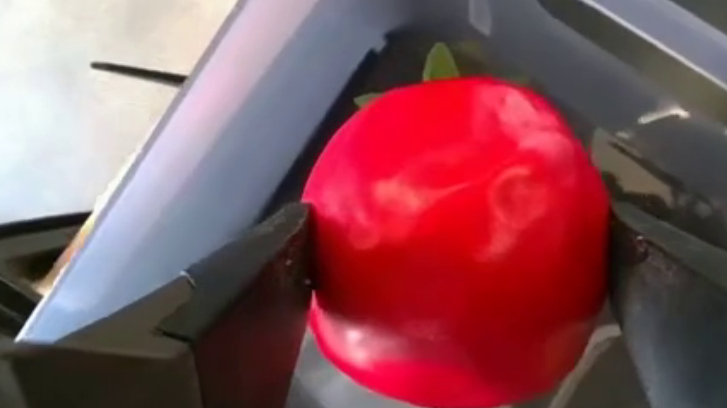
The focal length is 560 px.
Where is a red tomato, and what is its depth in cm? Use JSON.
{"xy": [460, 235], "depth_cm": 8.9}
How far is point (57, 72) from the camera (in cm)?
111.7
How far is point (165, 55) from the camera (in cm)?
108.4
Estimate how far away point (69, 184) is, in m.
1.107
